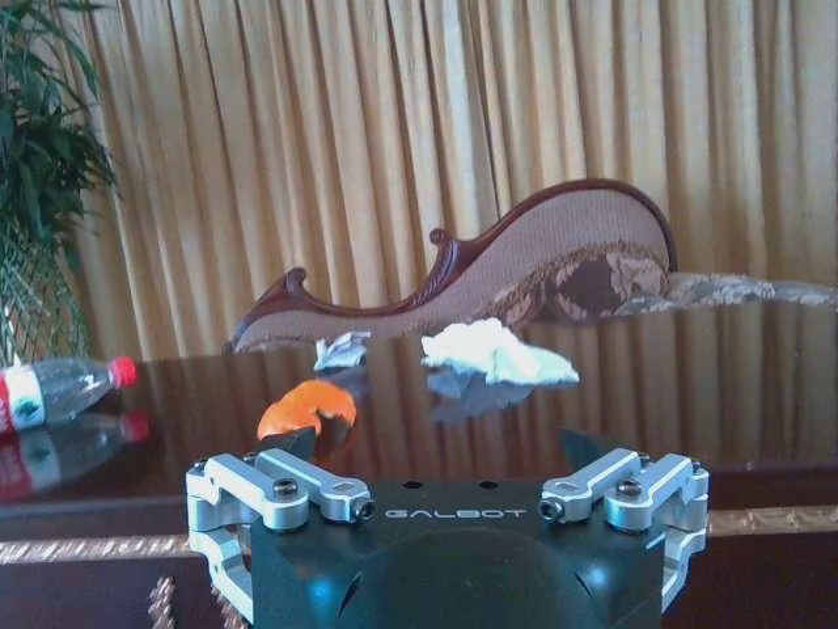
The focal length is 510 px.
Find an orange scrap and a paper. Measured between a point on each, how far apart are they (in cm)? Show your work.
Orange scrap: pixel (312, 400), depth: about 38.6 cm
Paper: pixel (481, 346), depth: about 49.7 cm
Gap across the image: about 14.6 cm
Depth gap = 49.7 - 38.6 = 11.1 cm
Straight-line distance = sqrt(gap across the image^2 + depth gap^2) = sqrt(14.6^2 + 11.1^2) = 18.3 cm
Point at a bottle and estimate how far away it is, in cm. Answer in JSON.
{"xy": [47, 392], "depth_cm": 49.3}
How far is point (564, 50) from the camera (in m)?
2.23
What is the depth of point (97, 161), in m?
2.03
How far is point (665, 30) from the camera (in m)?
2.18
